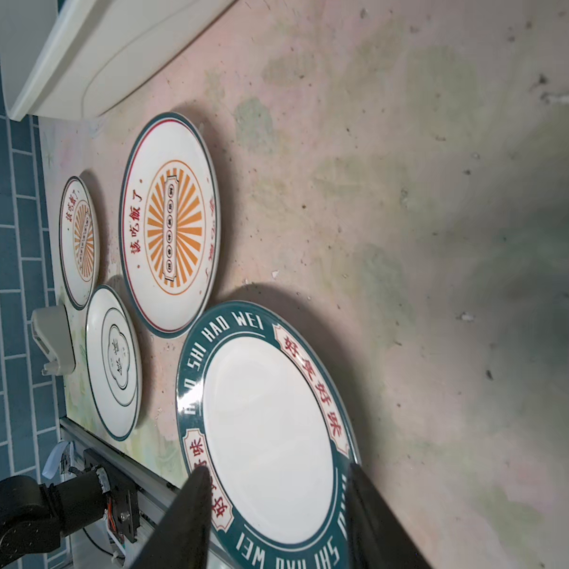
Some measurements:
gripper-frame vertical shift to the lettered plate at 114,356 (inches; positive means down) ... +7
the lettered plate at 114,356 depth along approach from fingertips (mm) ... 280
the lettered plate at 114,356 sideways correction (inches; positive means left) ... +8
